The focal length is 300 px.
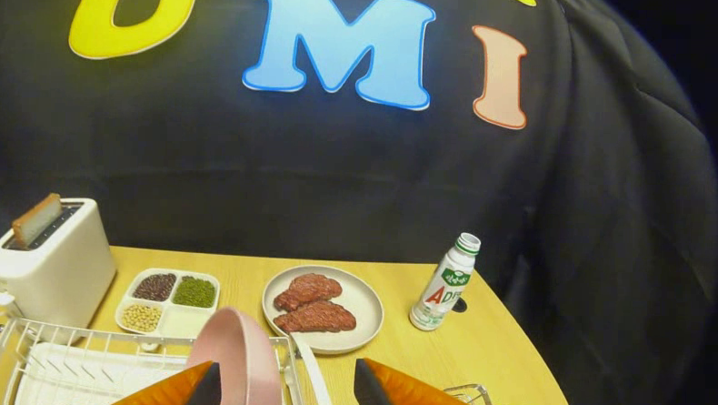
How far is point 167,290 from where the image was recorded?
395 mm

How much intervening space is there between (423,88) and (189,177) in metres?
0.502

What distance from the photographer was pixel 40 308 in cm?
18.0

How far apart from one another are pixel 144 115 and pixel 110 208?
0.240 meters

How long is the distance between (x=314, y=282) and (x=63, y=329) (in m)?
0.427

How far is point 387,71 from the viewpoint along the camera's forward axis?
52.9cm

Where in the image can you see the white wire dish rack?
[65, 368]

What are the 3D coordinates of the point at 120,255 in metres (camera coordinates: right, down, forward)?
(-0.490, 0.109, 0.464)

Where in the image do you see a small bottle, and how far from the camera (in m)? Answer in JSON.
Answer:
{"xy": [446, 282], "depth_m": 0.439}

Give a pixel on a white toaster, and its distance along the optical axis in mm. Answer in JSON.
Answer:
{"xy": [52, 268], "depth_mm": 210}

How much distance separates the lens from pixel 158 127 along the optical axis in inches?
17.47

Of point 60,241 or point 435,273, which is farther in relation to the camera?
point 435,273

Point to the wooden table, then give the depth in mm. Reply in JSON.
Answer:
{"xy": [402, 353], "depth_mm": 417}

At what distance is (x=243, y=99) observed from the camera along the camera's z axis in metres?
0.480

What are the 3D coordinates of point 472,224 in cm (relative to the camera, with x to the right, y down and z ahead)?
(29.7, 5.4, 73.7)

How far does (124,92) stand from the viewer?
15.37 inches

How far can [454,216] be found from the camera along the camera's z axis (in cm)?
70.9

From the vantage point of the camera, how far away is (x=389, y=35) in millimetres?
499

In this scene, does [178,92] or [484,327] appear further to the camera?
[484,327]

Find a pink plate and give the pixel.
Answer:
[247,403]

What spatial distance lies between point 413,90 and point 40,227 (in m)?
0.695

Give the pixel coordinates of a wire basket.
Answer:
(470, 396)

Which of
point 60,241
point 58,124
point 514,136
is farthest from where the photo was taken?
point 514,136
